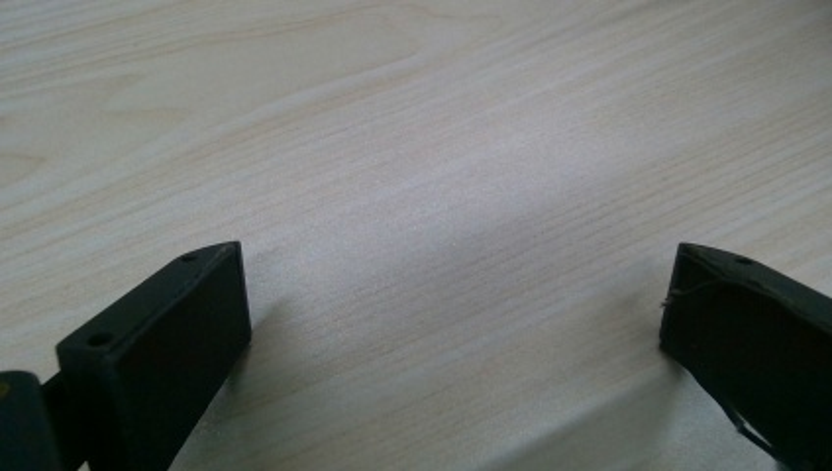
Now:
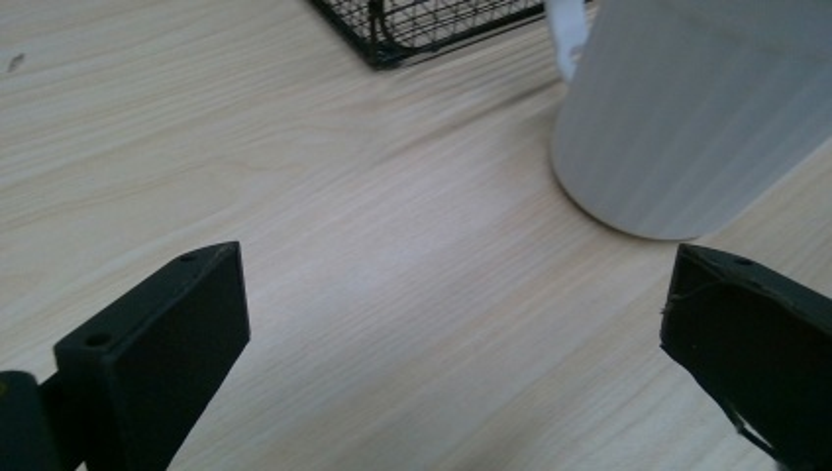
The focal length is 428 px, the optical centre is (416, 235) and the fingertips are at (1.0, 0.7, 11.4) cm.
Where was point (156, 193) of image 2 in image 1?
[317, 34]
